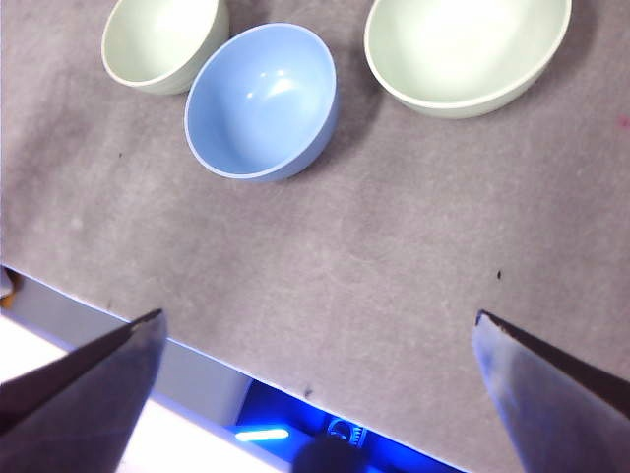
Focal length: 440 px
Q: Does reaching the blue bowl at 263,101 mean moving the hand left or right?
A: In this image, the blue bowl at 263,101 sits on the gripper's left.
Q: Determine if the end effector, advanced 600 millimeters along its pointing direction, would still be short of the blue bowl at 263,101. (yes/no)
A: No
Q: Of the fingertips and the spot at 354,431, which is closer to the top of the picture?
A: The fingertips are nearer the top of the picture than the spot at 354,431.
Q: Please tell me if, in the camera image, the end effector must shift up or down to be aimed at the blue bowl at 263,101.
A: Aiming the end effector at the blue bowl at 263,101 requires, in the camera image, a move up.
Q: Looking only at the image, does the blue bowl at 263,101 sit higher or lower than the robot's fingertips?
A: In the image, the blue bowl at 263,101 appears higher than the robot's fingertips.
